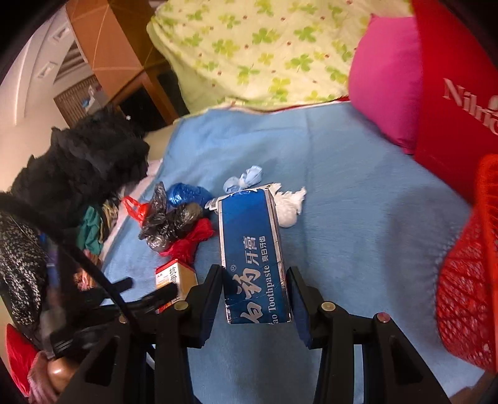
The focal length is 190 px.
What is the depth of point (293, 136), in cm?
43.9
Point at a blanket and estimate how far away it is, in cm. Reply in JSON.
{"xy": [358, 218], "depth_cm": 23.6}
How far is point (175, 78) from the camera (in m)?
0.833
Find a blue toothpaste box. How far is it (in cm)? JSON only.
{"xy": [254, 255], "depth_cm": 11.8}
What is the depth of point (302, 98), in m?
0.637
